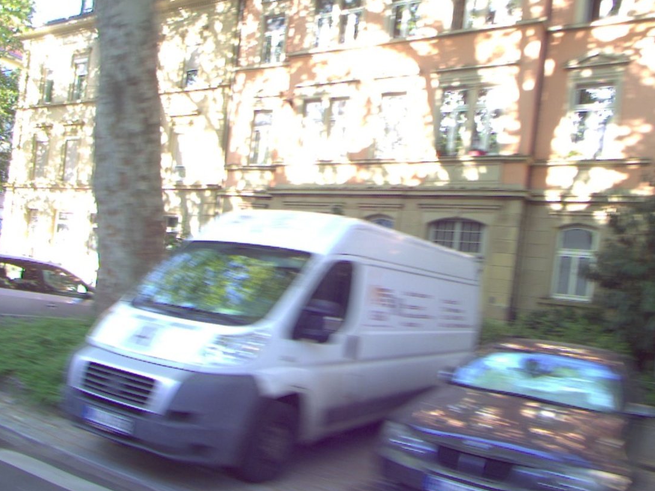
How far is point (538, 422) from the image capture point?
4.34m

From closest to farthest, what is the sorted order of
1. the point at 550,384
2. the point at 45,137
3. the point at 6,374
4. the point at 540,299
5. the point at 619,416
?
the point at 619,416, the point at 550,384, the point at 6,374, the point at 540,299, the point at 45,137

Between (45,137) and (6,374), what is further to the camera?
(45,137)

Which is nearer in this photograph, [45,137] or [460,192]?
[460,192]

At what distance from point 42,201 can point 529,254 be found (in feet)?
75.5

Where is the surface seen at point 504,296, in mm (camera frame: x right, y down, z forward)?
(4758, 1333, 15717)

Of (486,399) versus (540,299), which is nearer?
(486,399)

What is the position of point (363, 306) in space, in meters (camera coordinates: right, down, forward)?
(0.37, 0.59, 5.91)

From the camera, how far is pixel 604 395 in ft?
16.2

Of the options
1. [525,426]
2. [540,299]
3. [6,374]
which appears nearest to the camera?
[525,426]

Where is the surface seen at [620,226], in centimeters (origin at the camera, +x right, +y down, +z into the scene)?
(617, -37, 1239)

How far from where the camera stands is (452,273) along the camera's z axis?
26.7 feet

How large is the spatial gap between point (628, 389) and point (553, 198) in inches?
451

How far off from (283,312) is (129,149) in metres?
4.19

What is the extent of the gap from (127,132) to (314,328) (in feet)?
14.6

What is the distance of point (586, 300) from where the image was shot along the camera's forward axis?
15320mm

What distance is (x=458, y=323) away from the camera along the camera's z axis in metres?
8.24

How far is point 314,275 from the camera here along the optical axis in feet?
17.6

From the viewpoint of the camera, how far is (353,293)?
5.98m

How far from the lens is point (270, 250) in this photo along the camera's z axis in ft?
18.9

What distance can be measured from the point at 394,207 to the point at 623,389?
13.0 meters

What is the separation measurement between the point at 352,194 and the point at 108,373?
1410 centimetres

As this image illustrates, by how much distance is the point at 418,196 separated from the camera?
1728 centimetres
